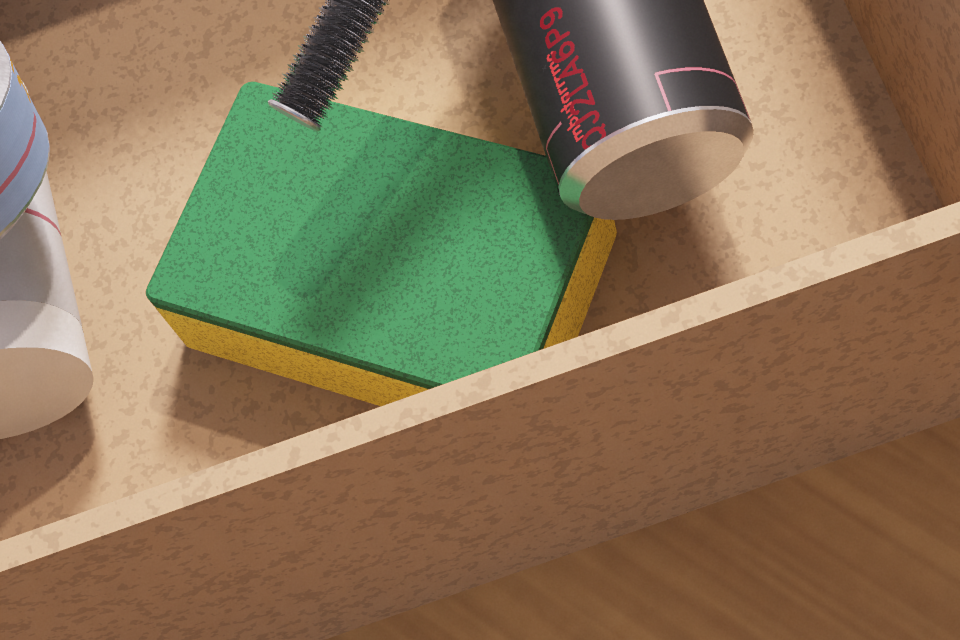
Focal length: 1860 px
**Question:** Tell me how far into the scene the sponge seen at (x=373, y=252) sits, measured from the camera.
**Answer:** 51.2 centimetres

**Question:** Tell me how far into the scene point (x=283, y=437) sits, measured from the camera.
**Answer:** 53.5 centimetres

**Question:** Tell me how far into the scene point (x=332, y=412) sits, measured from the camera.
**Answer:** 53.5 centimetres

**Question:** Tell me how far into the scene point (x=879, y=348) sits, measured from the camera.
**Answer:** 44.3 centimetres

